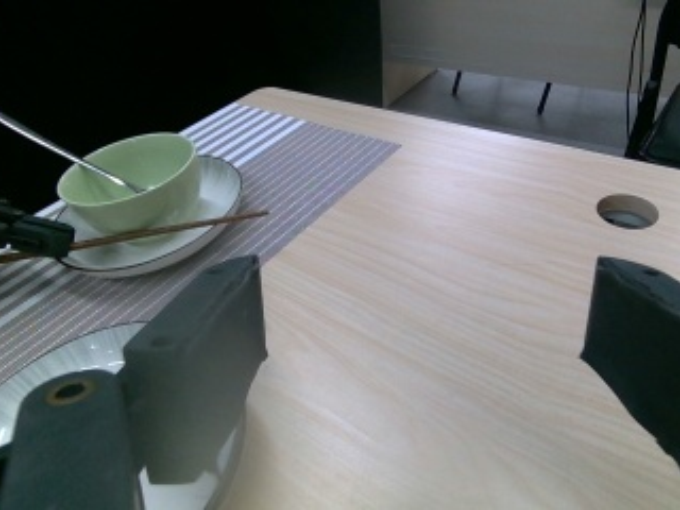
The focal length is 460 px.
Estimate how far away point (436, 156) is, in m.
0.50
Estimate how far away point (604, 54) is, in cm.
139.6
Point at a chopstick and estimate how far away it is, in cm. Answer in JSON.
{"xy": [1, 260], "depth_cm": 40.8}
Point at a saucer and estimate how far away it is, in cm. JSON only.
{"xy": [124, 260], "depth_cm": 42.0}
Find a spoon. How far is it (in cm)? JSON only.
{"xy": [7, 122], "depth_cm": 42.5}
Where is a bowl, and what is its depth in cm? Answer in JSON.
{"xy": [151, 158], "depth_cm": 46.1}
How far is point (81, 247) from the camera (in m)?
0.40
